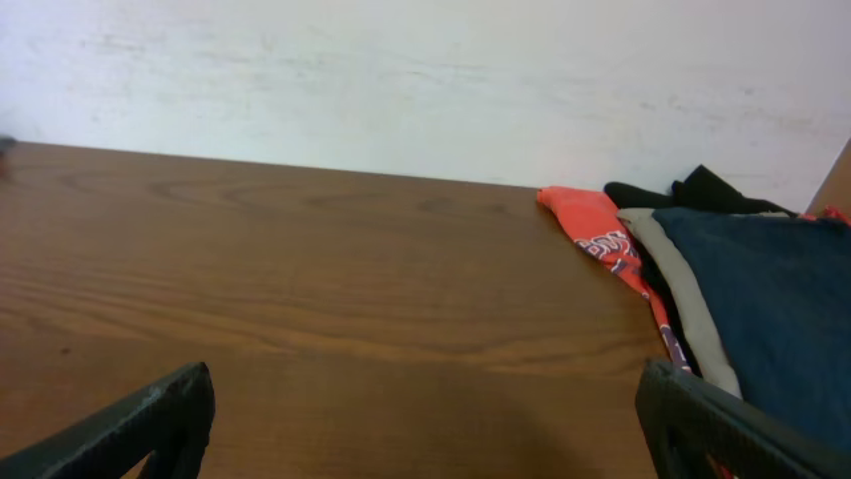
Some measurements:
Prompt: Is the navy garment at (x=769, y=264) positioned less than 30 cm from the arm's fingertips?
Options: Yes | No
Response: No

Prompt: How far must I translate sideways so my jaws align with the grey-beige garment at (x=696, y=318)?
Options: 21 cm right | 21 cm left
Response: 21 cm right

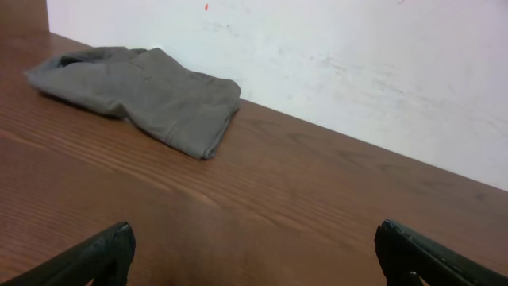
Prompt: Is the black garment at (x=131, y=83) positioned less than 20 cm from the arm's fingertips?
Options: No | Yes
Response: No

